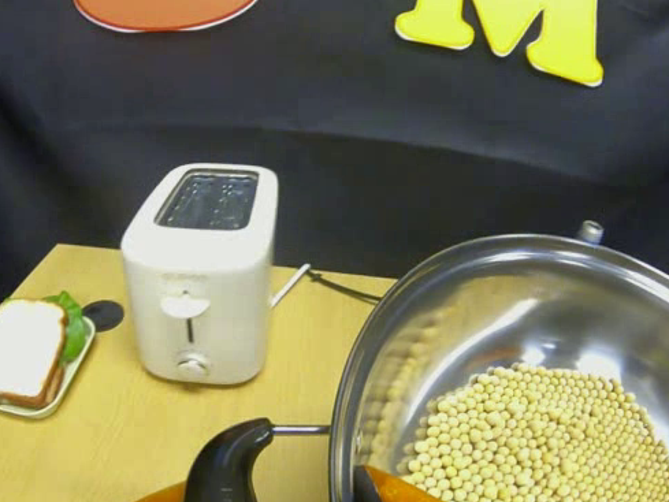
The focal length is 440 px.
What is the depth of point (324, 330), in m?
0.47
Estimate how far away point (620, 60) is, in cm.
45.0
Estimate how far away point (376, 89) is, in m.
0.52
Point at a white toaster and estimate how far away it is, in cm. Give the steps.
Pixel: (197, 241)
Endpoints: (125, 267), (268, 277)
Apparent span = sqrt((268 - 125)^2 + (277 - 267)^2) = 143 px
Real span ≈ 11.0 cm
Distance from the camera = focal length * real span / apparent span = 440 * 11.0 / 143 = 33.8 cm
